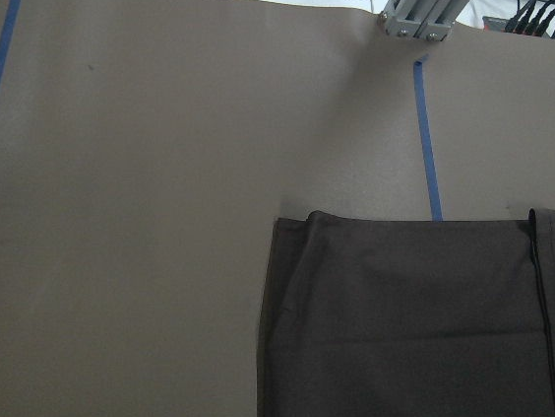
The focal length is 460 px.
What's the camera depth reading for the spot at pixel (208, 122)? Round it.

about 0.41 m

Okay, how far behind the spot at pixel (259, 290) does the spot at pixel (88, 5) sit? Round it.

about 0.06 m

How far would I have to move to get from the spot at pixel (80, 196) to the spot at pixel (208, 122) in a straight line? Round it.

about 0.13 m

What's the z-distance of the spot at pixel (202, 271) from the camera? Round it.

about 0.37 m

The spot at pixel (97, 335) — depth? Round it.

about 0.34 m

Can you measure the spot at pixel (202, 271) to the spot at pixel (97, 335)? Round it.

about 0.09 m

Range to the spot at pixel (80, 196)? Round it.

about 0.37 m

